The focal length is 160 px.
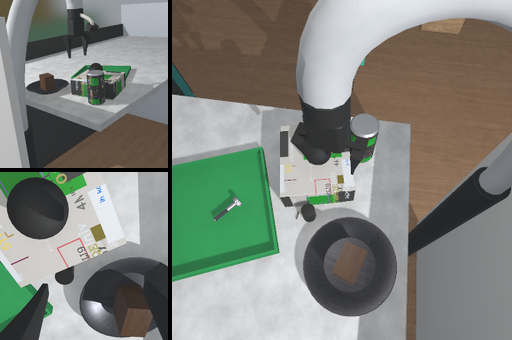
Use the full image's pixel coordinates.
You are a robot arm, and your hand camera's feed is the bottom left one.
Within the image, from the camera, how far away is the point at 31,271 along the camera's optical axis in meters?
0.223

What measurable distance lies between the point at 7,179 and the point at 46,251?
91mm

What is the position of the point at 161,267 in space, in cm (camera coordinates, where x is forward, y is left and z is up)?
(28.4, -13.5, -1.9)

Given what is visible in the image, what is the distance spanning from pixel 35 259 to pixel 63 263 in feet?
0.120

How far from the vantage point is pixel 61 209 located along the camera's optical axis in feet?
0.477

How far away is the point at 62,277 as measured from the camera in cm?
26.1

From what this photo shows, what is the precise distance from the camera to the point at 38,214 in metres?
0.135

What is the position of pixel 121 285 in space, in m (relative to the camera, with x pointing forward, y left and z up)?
(0.312, -0.073, -0.057)

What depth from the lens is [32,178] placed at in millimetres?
143

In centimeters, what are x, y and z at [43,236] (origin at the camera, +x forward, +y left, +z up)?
(15.2, 3.8, 1.9)

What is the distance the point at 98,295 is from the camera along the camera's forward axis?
324 millimetres

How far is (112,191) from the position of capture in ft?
0.816

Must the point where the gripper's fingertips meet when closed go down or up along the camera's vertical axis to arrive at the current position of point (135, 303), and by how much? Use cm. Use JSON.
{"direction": "down", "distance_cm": 5.3}

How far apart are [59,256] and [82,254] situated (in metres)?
0.031

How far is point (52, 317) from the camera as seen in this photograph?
35.1 cm

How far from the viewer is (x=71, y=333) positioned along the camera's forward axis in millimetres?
374

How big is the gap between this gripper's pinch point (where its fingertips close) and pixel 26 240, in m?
0.118

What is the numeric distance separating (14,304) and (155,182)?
33.2 cm

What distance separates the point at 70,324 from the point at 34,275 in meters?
0.188

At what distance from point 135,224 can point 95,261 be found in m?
0.092

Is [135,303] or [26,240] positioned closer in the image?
[26,240]
